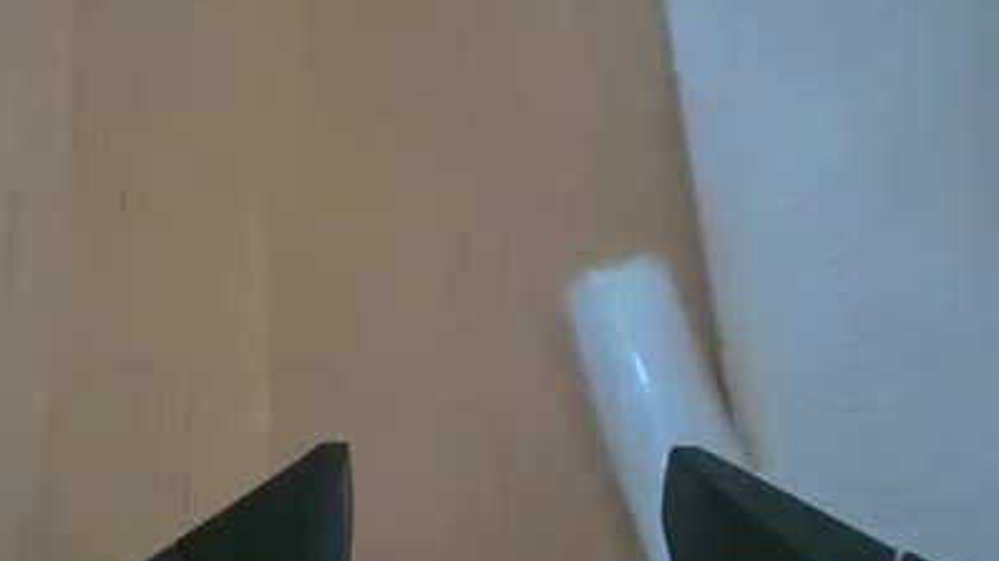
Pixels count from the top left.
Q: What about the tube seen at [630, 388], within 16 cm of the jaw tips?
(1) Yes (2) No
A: 1
